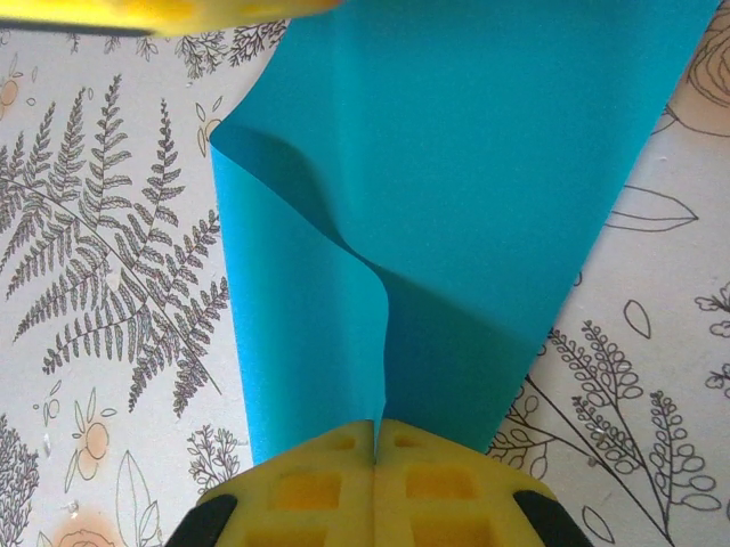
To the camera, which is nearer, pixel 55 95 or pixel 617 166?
pixel 617 166

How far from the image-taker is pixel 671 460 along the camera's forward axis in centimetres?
7.4

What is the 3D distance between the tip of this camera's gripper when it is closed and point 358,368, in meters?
0.016

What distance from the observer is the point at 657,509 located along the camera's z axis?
0.074 meters

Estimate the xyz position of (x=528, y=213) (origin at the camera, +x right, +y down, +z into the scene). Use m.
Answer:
(0.032, -0.012, 0.089)

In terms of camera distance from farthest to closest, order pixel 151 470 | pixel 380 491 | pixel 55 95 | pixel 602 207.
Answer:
pixel 55 95
pixel 151 470
pixel 602 207
pixel 380 491

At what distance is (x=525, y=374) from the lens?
8.5cm

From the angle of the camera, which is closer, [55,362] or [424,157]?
[424,157]

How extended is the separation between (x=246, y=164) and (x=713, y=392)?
11.4 centimetres

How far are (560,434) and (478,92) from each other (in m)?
0.071

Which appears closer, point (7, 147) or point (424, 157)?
point (424, 157)

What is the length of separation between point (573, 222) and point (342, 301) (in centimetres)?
5.2

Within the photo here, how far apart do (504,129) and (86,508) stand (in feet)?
0.512

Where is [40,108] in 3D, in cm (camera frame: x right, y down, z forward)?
(-13.1, -6.6, 17.6)

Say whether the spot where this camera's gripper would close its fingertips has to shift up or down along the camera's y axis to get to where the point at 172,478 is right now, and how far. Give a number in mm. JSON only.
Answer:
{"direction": "down", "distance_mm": 20}

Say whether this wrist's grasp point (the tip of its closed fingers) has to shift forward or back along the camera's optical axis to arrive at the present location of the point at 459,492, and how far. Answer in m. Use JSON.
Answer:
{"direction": "back", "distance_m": 0.022}

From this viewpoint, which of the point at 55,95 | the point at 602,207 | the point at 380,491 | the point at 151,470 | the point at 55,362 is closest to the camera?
the point at 380,491

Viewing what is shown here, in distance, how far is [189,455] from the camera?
0.118 m

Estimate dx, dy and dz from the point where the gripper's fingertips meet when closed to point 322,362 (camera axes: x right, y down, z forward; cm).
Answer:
(-1.2, -1.5, 1.1)

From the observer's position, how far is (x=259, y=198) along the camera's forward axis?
11.8cm

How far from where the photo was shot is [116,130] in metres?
0.152

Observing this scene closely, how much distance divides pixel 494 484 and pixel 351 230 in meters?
0.062

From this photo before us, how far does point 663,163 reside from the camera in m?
0.081

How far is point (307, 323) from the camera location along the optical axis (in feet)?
0.351

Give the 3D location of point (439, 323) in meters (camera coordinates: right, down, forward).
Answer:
(0.015, 0.010, 0.093)

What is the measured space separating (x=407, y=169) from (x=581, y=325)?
0.049 metres

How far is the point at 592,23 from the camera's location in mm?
86
